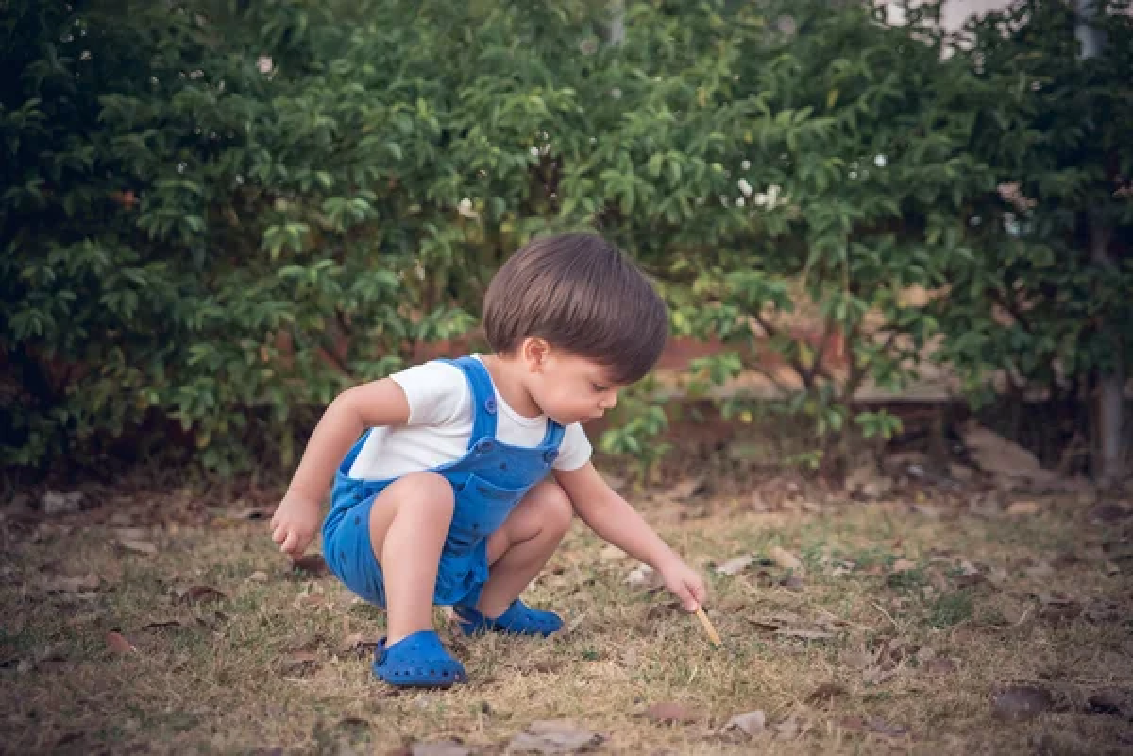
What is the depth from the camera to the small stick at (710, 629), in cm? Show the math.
Edge pixels: (698, 608), (719, 647)
True span parallel to the image plane: about 10.0 cm
Span in pixels = sqrt((719 - 698)^2 + (647 - 608)^2) = 44 px
Focal length: about 1220 px
Depth = focal length * true span / span in pixels = 1220 * 10.0 / 44 = 277.3 cm
